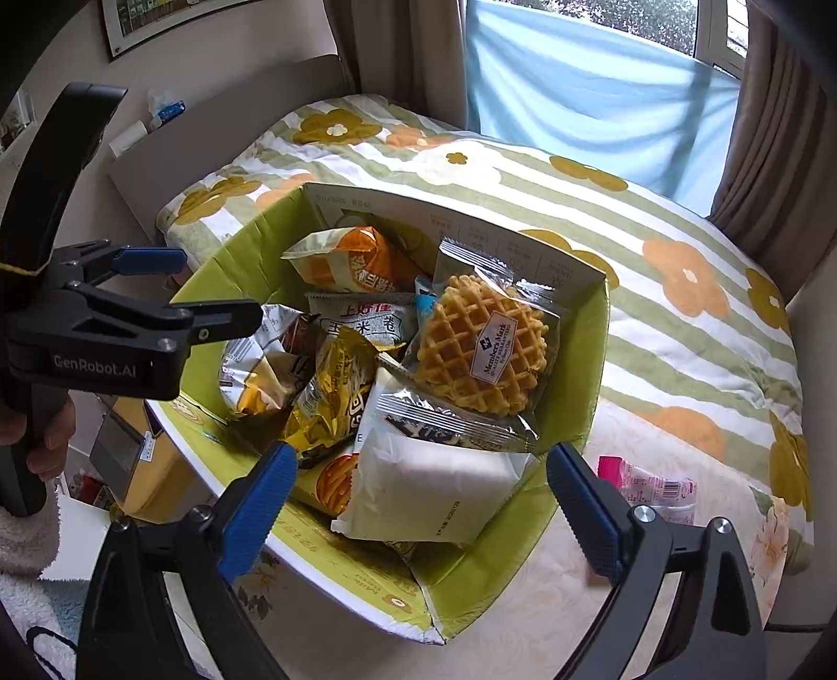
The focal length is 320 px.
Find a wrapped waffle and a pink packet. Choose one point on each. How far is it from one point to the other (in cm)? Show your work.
Wrapped waffle: at (482, 344), depth ≈ 19.0 cm
Pink packet: at (649, 486), depth ≈ 19.7 cm
Difference across the image ≈ 18.8 cm
Depth difference = 19.7 - 19.0 = 0.7 cm
Straight-line distance = sqrt(difference across the image^2 + depth difference^2) = sqrt(18.8^2 + 0.7^2) = 18.8 cm
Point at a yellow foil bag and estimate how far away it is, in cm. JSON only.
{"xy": [335, 387], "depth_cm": 18.9}
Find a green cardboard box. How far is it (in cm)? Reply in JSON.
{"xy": [585, 377], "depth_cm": 16.8}
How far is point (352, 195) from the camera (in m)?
0.276
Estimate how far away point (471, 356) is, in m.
0.189
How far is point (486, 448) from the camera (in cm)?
19.1
